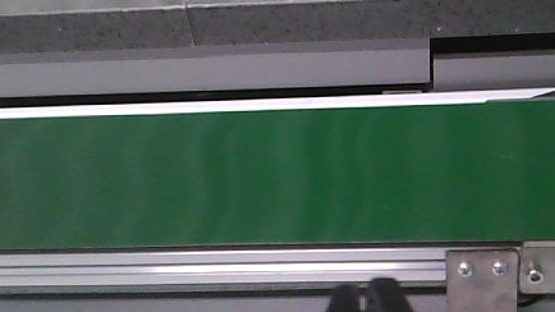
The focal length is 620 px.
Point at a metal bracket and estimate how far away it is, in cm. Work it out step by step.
Location: (482, 275)
Edge pixels: (448, 303), (515, 303)
Apparent span = 515 - 448 = 67 px
Physical span ≈ 3.1 cm
Distance = focal length * physical span / apparent span = 620 * 3.1 / 67 = 28.7 cm
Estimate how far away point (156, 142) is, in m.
0.394
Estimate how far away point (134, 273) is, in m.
0.310
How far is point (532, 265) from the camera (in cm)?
28.0
